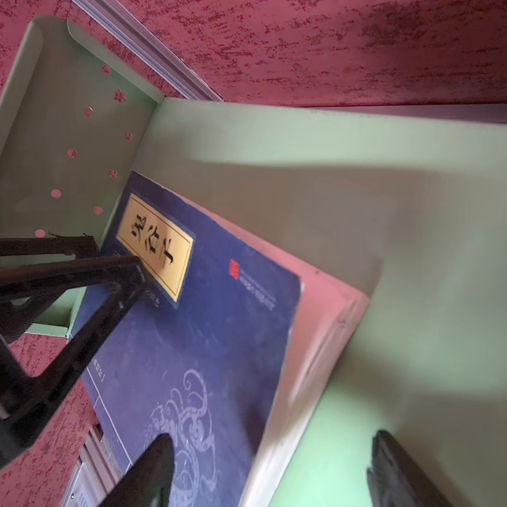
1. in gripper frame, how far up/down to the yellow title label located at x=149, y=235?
2.8 cm up
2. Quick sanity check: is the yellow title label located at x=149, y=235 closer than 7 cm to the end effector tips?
no
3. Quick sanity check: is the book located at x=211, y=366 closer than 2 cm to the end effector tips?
no
